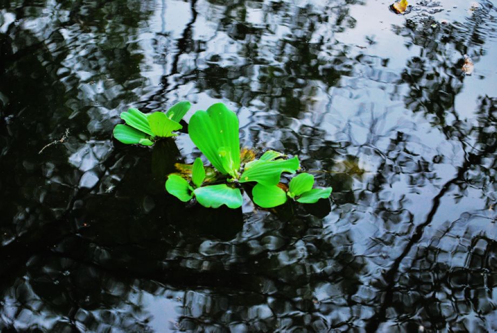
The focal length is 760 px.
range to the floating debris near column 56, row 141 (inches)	39
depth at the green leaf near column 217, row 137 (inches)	37
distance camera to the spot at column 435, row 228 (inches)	36
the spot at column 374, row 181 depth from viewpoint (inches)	38
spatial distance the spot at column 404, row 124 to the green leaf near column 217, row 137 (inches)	11
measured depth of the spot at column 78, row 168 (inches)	38
